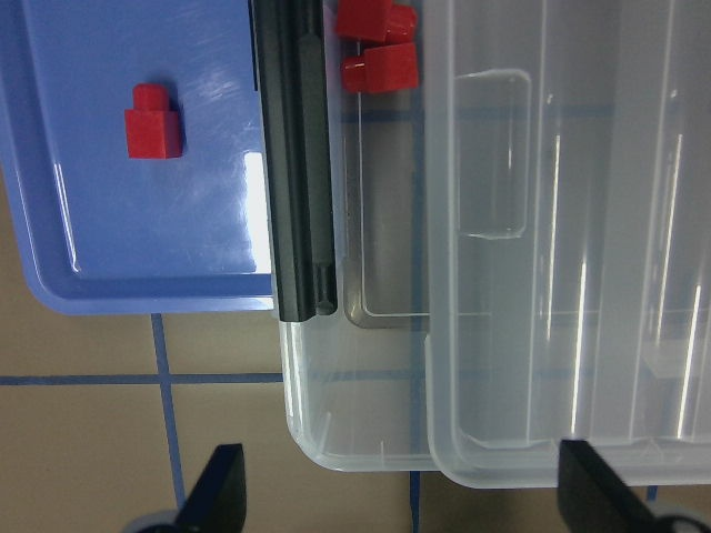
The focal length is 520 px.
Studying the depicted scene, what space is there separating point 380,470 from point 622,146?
0.33 meters

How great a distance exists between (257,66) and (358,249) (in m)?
0.22

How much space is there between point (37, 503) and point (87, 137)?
387 millimetres

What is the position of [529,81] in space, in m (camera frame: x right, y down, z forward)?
(0.137, -0.151, 0.414)

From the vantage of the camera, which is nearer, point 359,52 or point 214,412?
point 359,52

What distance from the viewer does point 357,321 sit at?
47.2 centimetres

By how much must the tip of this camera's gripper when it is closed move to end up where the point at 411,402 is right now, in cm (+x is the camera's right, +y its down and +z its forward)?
(3.9, 7.1, 33.4)

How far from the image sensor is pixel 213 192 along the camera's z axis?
44.2cm

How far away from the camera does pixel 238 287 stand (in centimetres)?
45.1

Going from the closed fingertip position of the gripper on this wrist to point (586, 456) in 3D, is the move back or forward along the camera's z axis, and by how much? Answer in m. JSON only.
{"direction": "back", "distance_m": 0.028}

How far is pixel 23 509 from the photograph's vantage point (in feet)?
1.76

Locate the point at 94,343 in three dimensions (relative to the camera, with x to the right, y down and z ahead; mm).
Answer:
(-248, 71, 484)

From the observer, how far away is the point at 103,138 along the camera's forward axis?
432 millimetres

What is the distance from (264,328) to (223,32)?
25.2cm

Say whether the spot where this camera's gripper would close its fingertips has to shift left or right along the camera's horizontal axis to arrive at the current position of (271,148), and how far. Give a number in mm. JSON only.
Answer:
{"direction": "left", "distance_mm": 56}

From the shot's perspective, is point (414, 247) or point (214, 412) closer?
point (414, 247)

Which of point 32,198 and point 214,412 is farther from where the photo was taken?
point 214,412

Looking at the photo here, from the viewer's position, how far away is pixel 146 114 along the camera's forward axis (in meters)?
0.40

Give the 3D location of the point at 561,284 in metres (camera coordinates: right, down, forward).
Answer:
(0.181, 0.014, 0.460)

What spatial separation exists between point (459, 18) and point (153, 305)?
13.56 inches

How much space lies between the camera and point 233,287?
45.2 centimetres

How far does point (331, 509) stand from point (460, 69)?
0.44 metres

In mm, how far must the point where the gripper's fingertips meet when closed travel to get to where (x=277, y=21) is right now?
200

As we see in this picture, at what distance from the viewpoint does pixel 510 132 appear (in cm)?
42.6

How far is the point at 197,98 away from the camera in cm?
42.2

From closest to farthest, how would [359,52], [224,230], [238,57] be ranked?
[359,52], [238,57], [224,230]

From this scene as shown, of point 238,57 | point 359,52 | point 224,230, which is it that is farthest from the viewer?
point 224,230
